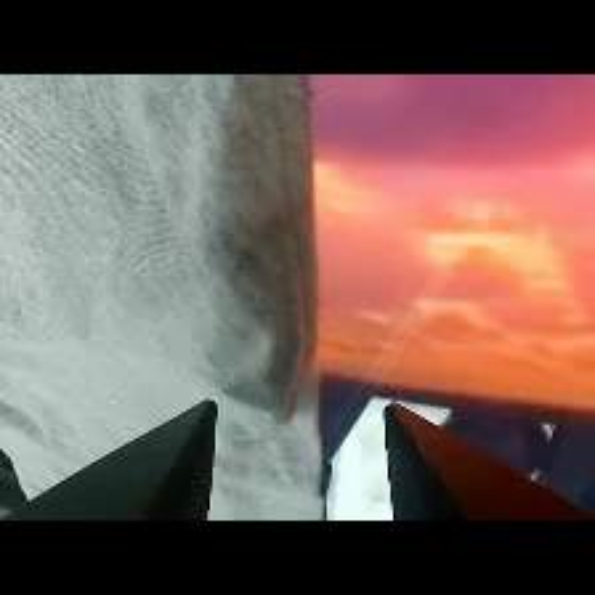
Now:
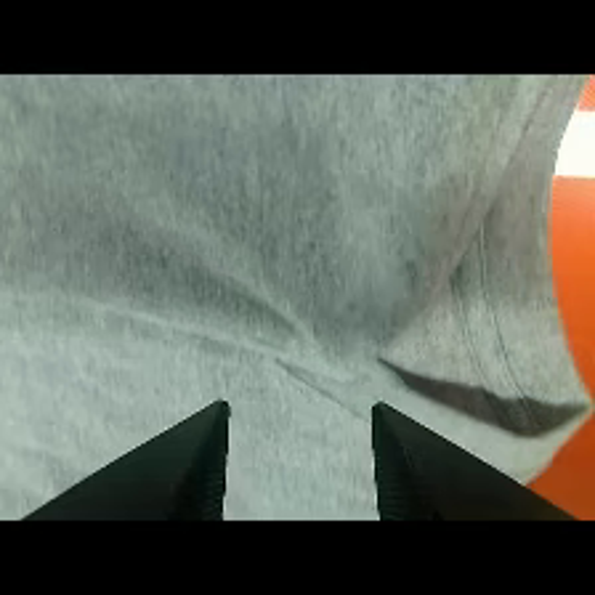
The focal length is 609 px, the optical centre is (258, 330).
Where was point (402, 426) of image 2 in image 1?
on the gripper
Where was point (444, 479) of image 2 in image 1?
on the gripper
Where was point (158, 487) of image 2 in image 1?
on the gripper
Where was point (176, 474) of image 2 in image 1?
on the gripper
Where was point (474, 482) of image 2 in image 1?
on the gripper
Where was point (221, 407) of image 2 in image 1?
on the gripper
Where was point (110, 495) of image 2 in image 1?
on the gripper
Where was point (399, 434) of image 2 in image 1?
on the gripper
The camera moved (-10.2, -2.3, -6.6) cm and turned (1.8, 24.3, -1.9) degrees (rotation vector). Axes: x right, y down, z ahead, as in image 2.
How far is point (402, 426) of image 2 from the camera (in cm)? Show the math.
Same point in image 1: it moves with the camera, so can't triangulate
Depth ≈ 14.7 cm
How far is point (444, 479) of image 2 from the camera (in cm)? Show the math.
Same point in image 1: it moves with the camera, so can't triangulate
Depth ≈ 11.7 cm
